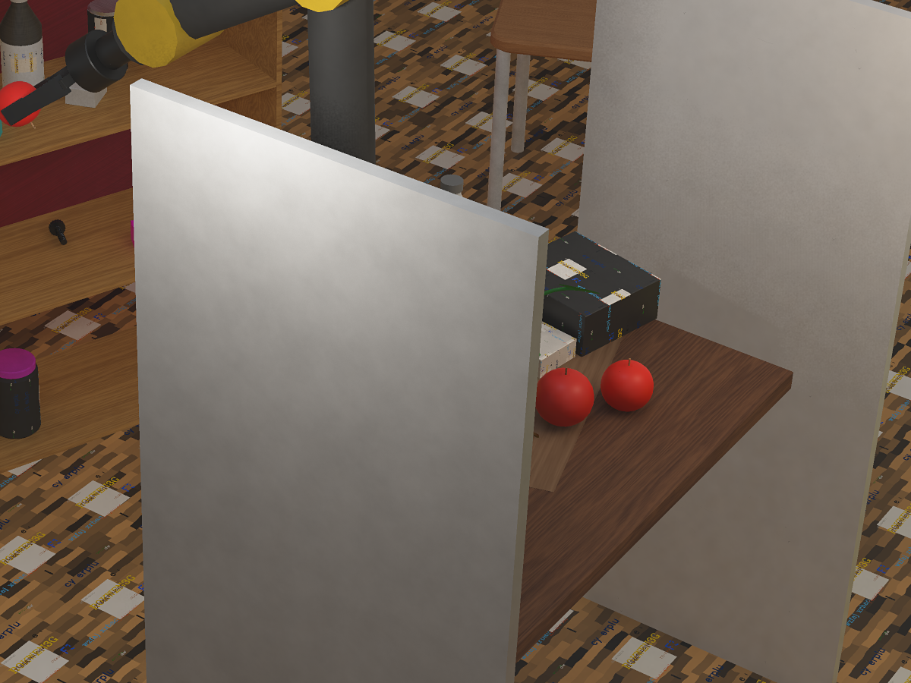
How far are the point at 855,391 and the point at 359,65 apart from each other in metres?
1.110

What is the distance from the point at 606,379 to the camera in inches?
127.24

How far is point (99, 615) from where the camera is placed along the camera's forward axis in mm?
4116

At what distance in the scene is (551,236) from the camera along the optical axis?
5.175 m

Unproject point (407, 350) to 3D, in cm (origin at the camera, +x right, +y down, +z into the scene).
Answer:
(-5.1, 1.0, 269.5)

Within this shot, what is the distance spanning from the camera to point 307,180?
8.739 ft

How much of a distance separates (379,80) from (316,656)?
286.5 centimetres

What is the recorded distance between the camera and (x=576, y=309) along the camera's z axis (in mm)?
3333

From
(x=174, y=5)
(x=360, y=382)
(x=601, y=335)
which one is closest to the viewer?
(x=360, y=382)

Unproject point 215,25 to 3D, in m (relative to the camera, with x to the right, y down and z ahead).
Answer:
(-0.290, -0.381, 3.062)

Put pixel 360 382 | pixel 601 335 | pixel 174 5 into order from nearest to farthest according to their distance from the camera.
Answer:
pixel 360 382
pixel 174 5
pixel 601 335

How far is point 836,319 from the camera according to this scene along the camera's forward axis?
12.033 ft

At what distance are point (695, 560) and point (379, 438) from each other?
1360 mm

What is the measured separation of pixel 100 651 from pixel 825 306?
1283 mm

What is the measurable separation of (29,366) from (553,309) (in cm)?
137.9

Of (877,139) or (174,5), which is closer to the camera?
(174,5)

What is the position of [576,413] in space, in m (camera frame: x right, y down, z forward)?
(0.152, 0.091, 3.185)

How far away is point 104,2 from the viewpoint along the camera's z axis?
14.173 ft

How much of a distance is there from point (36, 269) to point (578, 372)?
4.880 feet

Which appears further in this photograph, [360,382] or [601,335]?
[601,335]

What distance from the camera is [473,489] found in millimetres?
2734

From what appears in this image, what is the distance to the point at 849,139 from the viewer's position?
11.540 feet
